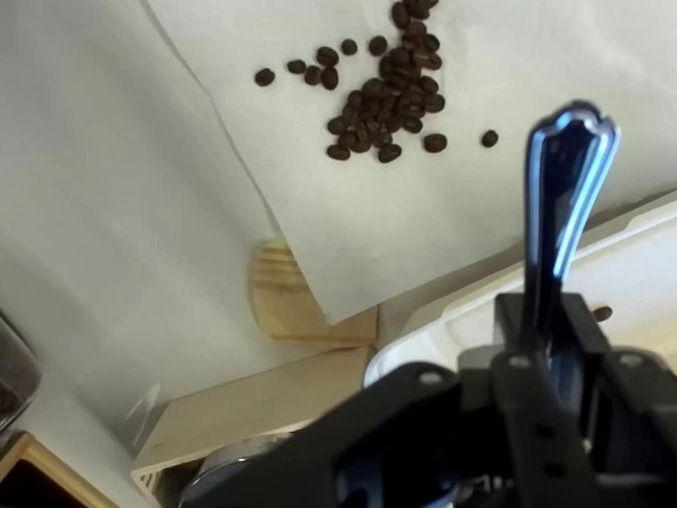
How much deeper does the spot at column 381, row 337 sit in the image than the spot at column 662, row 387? 24.5 cm
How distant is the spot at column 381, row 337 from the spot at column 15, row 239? 20.7 cm
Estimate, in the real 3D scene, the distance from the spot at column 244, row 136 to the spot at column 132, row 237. 8.8 cm
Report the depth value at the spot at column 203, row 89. 32.2 cm
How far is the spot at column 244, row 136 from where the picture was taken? 32.6 cm
